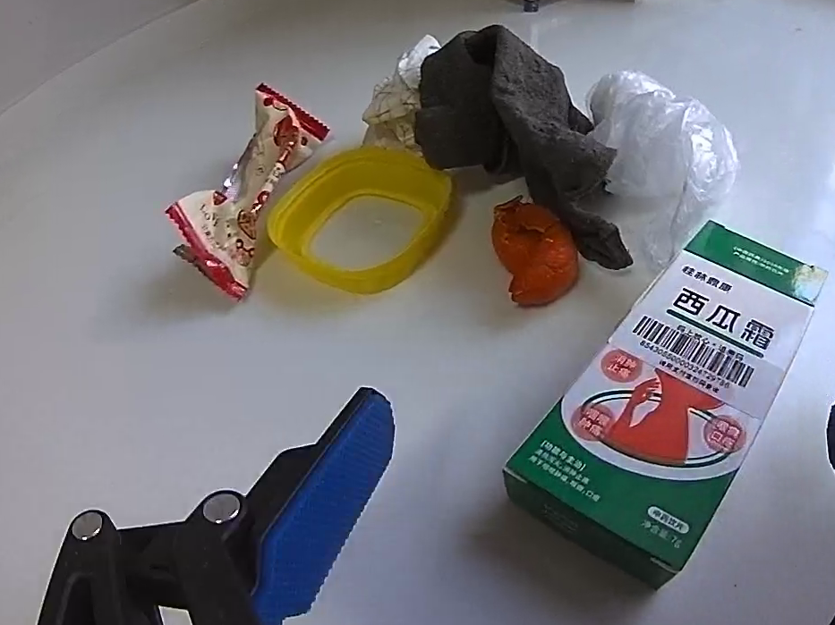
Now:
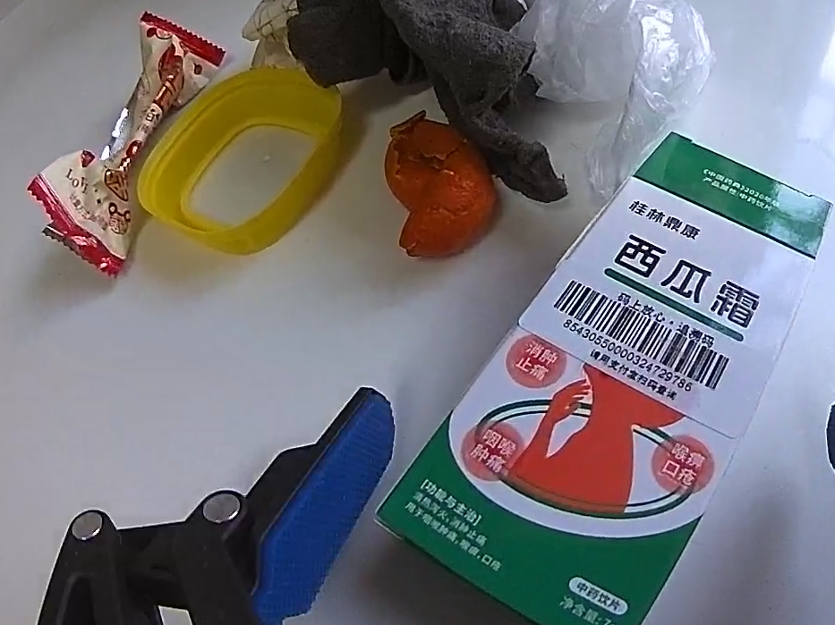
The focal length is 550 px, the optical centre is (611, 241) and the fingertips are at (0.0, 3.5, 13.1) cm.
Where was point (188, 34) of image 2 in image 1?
[298, 109]
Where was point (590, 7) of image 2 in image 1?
[651, 125]
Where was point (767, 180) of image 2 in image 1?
[779, 254]
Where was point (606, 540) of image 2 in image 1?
[673, 481]
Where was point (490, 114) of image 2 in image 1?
[579, 200]
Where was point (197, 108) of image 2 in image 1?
[317, 172]
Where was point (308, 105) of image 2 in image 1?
[415, 182]
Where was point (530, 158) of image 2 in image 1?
[606, 235]
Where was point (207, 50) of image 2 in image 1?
[313, 125]
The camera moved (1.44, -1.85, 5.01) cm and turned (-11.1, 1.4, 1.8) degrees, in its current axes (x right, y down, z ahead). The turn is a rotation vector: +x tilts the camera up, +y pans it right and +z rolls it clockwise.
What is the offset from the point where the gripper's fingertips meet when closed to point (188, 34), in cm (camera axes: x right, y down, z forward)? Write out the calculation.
In image 1: (298, 109)
Lens distortion: too large to triangulate
Estimated depth ≈ 17.7 cm
Right of the camera ≈ -18.8 cm
Down from the camera ≈ -9.2 cm
From the fingertips = (right, down, depth) - fingertips = (-18.8, -9.2, 17.7) - (0.0, 3.5, 13.1) = (-18.8, -12.7, 4.6) cm
Between the fingers? no
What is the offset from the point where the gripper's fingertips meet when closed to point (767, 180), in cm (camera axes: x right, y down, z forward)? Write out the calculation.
In image 1: (779, 254)
Lens distortion: small
With the camera's turn undone = (779, 254) rotated by (11.1, -1.4, -1.8) degrees = (765, 142)
Shift in y = 142 - 180 = -38 px
Pixels from centre = 142 - 241 = -99 px
Depth = (focal length * move down - pixels from centre * move ahead) / shift = (550 * (-1.85) - (-99) * 5.01) / (-38) = (-1017.5 - (-495.99)) / (-38) = -521.51 / (-38) = 13.7 cm
Right of the camera = (x - centre x) * depth / focal length = (767 - 611) * 13.7 / 550 = 3.9 cm
Down from the camera = (y - centre y) * depth / focal length = (180 - 241) * 13.7 / 550 = -1.5 cm
From the fingertips = (right, down, depth) - fingertips = (3.9, -1.5, 13.7) - (0.0, 3.5, 13.1) = (3.9, -5.0, 0.6) cm
Between the fingers? no
